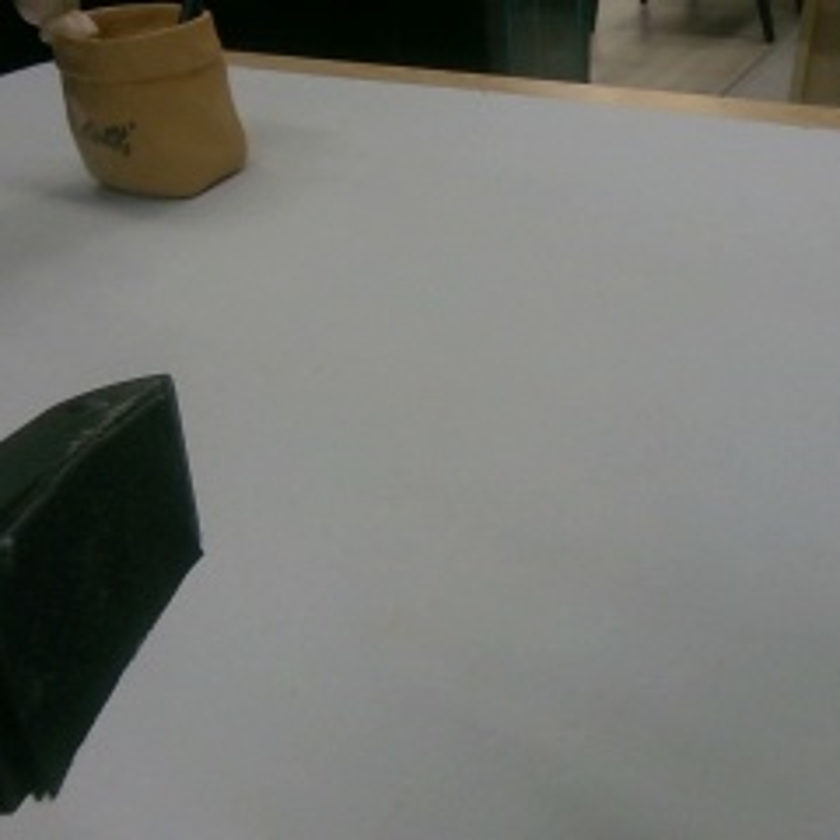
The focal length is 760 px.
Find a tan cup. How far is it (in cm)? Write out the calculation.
Location: (152, 113)
Edges: (72, 121), (224, 80)
Size in pixels = √((224 − 72)² + (121 − 80)²) = 157 px
Actual size ≈ 7.7 cm
Distance = focal length × actual size ÷ size in pixels = 760 × 7.7 ÷ 157 = 37.3 cm
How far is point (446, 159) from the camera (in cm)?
40.8
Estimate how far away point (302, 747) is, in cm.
15.8
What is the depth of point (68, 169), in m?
0.43
